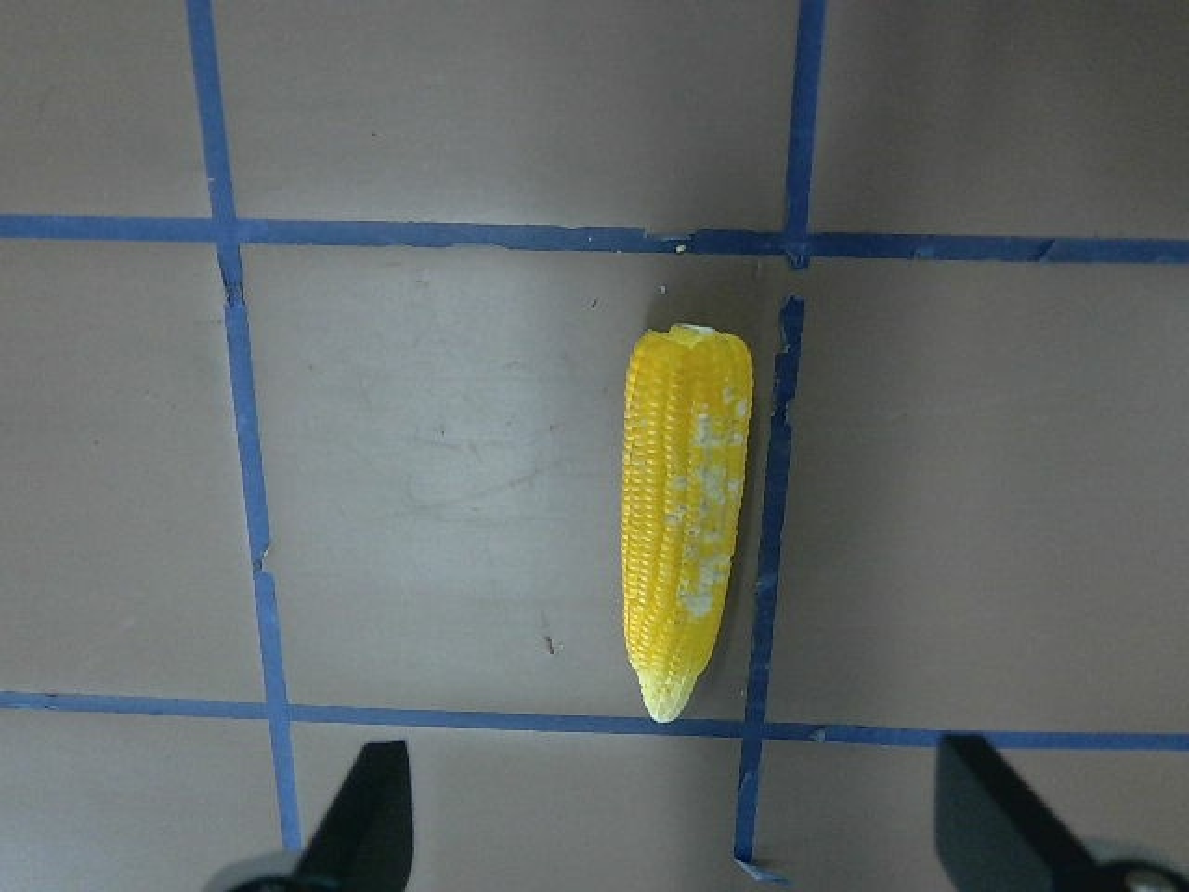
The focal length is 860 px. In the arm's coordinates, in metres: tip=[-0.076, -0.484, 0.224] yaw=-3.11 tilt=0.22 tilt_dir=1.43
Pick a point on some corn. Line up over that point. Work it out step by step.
Corn: at (688, 409)
Spot straight below the gripper: (648, 439)
Offset right in the picture ≈ 0.015 m
Offset up in the picture ≈ 0.015 m
Picture right, in the arm's axes = (cos(yaw), sin(yaw)) = (cos(-3.11), sin(-3.11)) = (-1.000, -0.032)
Picture up, in the arm's axes = (-sin(yaw), cos(yaw)) = (0.032, -1.000)
Move = offset right * picture right + offset up * picture up = 0.015 * (-1.000, -0.032) + 0.015 * (0.032, -1.000) = (-0.015, -0.015) m
Goal = tip + move = (-0.076, -0.484) + (-0.015, -0.015) = (-0.091, -0.499) m
Distance to move = sqrt((-0.015)^2 + (-0.015)^2) = 0.021 m
Lined up already (within 0.02 m)? 0.021 >= 0.02, so no
